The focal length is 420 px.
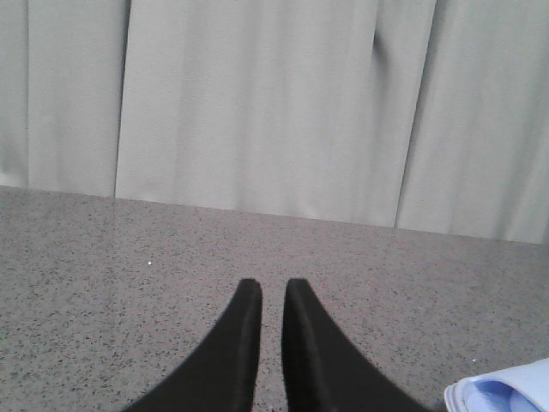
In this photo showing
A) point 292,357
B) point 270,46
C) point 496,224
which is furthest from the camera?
point 496,224

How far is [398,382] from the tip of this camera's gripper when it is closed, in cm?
26.6

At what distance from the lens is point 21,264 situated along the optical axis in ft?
1.37

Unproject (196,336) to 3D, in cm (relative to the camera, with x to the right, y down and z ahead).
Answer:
(-6.4, 12.2, 35.1)

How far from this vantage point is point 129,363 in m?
0.31

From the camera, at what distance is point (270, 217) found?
0.64 m

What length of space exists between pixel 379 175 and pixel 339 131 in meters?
0.10

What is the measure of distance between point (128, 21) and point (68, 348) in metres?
0.40

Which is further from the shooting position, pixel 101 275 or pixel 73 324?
pixel 101 275

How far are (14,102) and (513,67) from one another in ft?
2.32

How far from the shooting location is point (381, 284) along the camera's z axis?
48.3 centimetres

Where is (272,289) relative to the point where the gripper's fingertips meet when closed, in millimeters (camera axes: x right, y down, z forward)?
(-2, 71, 323)

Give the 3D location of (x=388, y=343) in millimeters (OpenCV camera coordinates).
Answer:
(101, 138, 379)

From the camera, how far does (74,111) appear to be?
56.6 centimetres

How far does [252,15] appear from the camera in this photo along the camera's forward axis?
0.56 m

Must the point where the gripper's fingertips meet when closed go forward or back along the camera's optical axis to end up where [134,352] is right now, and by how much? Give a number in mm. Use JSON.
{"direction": "forward", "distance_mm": 208}

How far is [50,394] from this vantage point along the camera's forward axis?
0.907 feet

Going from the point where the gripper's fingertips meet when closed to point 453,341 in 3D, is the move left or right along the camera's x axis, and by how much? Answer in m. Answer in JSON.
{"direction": "right", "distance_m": 0.167}

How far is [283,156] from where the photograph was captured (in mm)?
635

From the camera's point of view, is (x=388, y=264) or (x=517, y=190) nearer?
(x=388, y=264)

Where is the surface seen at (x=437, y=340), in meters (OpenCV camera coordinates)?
(0.151, 0.140, 0.396)

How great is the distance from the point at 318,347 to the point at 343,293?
0.39 m

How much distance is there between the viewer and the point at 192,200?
2.055 ft

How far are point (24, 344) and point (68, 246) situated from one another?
162 millimetres

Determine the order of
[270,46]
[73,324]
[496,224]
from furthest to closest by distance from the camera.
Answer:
1. [496,224]
2. [270,46]
3. [73,324]

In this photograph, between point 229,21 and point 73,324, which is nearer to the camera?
point 73,324

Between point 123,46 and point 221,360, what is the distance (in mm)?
552
